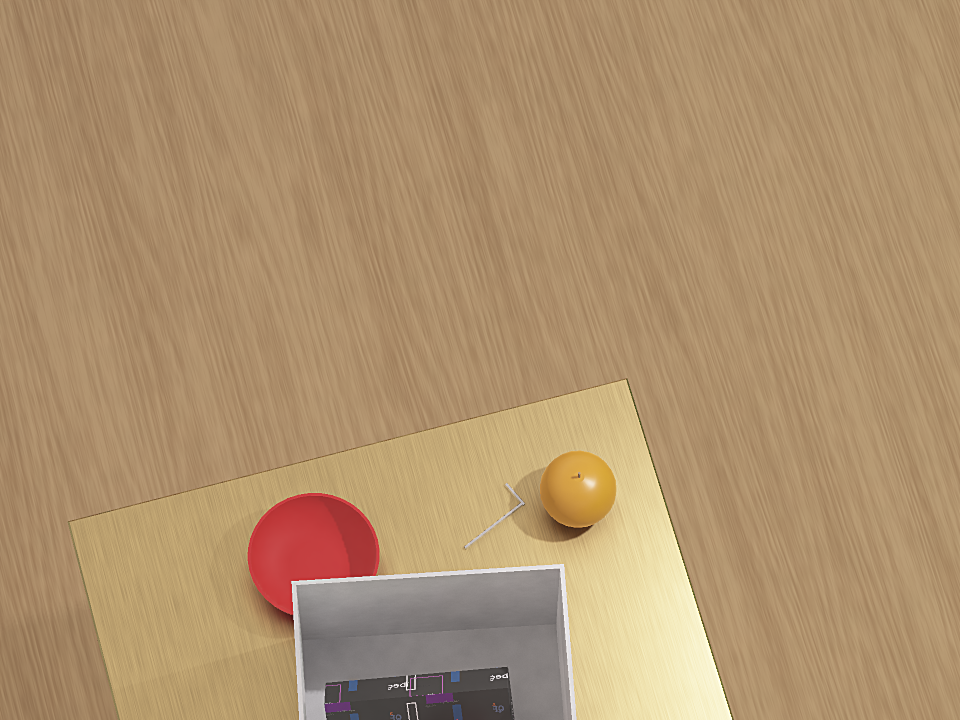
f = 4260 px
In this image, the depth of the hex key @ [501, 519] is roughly 4.25 m.
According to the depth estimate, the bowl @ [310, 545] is 4.24 m from the camera.
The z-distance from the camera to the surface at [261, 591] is 4.19 m.
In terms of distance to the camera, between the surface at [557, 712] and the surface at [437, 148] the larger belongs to the surface at [437, 148].
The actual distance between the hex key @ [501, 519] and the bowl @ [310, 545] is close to 0.19 m.
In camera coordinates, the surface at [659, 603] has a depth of 4.22 m.
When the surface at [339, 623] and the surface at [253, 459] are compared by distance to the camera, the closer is the surface at [339, 623].
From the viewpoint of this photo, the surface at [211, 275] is 5.36 m away.
